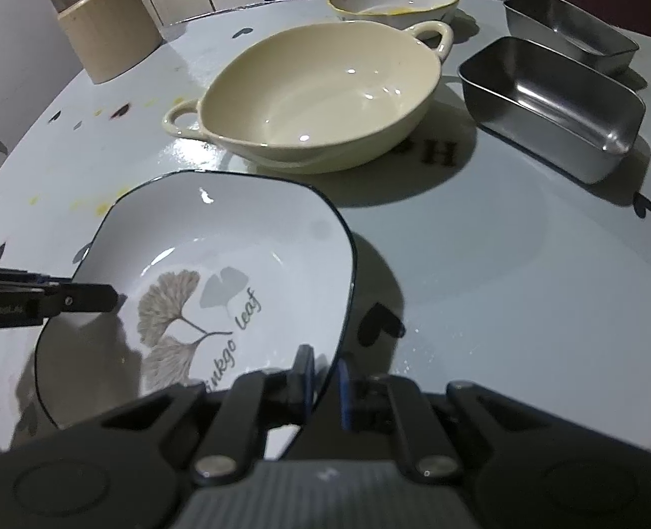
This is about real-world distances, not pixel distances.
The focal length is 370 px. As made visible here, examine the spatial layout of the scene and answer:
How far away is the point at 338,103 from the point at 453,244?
17.0 centimetres

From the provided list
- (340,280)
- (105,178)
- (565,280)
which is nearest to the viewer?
(340,280)

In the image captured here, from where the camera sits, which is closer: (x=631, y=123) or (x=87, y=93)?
(x=631, y=123)

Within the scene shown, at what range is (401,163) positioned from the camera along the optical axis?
0.258m

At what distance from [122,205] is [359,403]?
20.6 centimetres

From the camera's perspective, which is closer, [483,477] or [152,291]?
[483,477]

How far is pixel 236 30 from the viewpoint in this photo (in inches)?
17.92

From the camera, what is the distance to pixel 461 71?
9.13 inches

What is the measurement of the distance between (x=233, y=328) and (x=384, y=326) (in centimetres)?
8.2

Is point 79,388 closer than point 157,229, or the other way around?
point 79,388

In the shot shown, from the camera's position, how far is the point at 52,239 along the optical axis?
1.015ft

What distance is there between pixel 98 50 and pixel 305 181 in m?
0.479

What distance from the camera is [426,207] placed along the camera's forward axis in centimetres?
23.4

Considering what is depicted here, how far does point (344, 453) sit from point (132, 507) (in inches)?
5.37

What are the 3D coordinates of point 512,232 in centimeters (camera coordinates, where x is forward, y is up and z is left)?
(21.2, 2.0, -11.6)

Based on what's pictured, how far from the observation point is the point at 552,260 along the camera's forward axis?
197mm

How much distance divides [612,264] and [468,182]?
11.3 centimetres

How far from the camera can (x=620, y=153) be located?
0.173 m

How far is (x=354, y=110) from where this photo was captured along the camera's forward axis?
0.978ft

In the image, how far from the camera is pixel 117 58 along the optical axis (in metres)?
0.464

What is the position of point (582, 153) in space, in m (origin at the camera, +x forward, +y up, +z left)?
(0.192, 0.073, -0.165)

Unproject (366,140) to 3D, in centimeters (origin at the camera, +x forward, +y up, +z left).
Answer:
(20.8, 7.2, -2.4)

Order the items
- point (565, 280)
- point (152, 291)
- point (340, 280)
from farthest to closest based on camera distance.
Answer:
point (152, 291)
point (565, 280)
point (340, 280)
